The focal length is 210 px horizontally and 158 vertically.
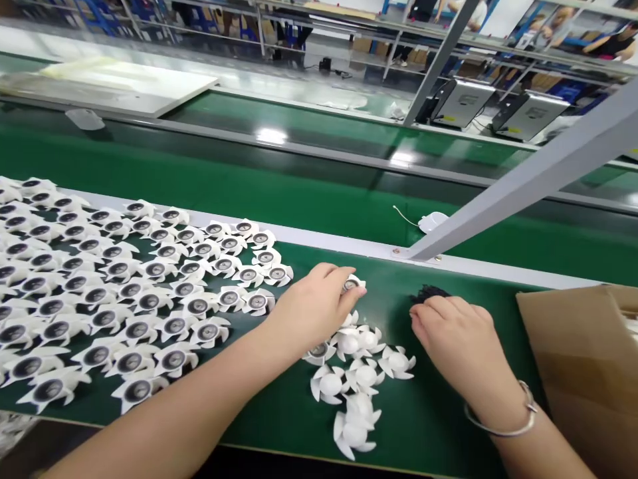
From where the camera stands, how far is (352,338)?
0.249m

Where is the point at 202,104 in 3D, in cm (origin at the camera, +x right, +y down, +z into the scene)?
(-35.2, -54.1, 63.1)

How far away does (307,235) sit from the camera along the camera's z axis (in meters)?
0.347

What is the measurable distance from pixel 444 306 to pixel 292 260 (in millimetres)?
225

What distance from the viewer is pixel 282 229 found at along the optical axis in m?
0.347

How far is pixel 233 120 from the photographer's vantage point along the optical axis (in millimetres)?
608

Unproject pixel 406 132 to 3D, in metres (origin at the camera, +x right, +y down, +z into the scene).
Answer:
(0.314, -0.509, 0.723)

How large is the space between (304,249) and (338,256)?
5.9 cm

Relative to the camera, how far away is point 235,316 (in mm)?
283

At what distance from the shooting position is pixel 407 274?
342 mm

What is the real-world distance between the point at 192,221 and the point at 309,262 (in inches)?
8.53

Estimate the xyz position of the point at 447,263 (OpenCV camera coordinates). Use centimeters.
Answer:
(22.0, 5.5, 34.4)

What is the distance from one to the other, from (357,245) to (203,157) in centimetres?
50.5

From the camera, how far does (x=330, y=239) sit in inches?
13.72

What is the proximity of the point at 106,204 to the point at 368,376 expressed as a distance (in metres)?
0.500

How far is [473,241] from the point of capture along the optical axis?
1.232 metres

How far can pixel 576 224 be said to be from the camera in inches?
39.88
